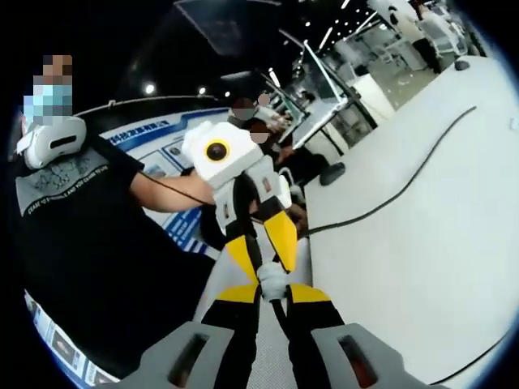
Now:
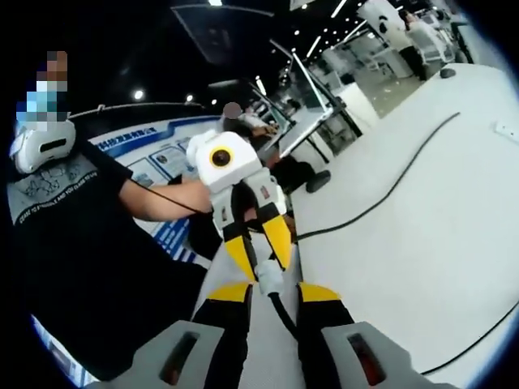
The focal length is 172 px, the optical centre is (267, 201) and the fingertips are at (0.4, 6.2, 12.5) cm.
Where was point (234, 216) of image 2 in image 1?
[237, 213]
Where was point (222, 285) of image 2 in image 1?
[232, 286]
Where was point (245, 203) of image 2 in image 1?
[247, 196]
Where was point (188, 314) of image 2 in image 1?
[193, 308]
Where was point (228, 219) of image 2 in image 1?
[230, 216]
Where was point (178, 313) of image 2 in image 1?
[187, 305]
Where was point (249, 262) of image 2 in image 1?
[251, 263]
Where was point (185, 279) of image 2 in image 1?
[194, 271]
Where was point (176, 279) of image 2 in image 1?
[186, 271]
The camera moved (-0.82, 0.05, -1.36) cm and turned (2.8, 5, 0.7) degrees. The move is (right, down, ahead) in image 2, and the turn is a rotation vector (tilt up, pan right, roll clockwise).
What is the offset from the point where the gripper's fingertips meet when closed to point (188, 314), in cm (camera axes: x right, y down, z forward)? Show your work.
Same point in image 1: (193, 308)
Lens distortion: too large to triangulate
Estimated depth: about 21.9 cm
Right of the camera: about -13.2 cm
Down from the camera: about 19.1 cm
Offset = (right, down, depth) - fingertips = (-13.2, 19.1, 21.9) - (0.4, 6.2, 12.5) = (-13.6, 12.9, 9.4) cm
Would the fingertips close on that exact spot? no
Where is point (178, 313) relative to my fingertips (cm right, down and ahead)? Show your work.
Same point in image 1: (187, 305)
Lens distortion: too large to triangulate
Estimated depth: about 20.8 cm
Right of the camera: about -14.4 cm
Down from the camera: about 18.3 cm
Offset = (right, down, depth) - fingertips = (-14.4, 18.3, 20.8) - (0.4, 6.2, 12.5) = (-14.8, 12.1, 8.3) cm
Would the fingertips close on that exact spot? no
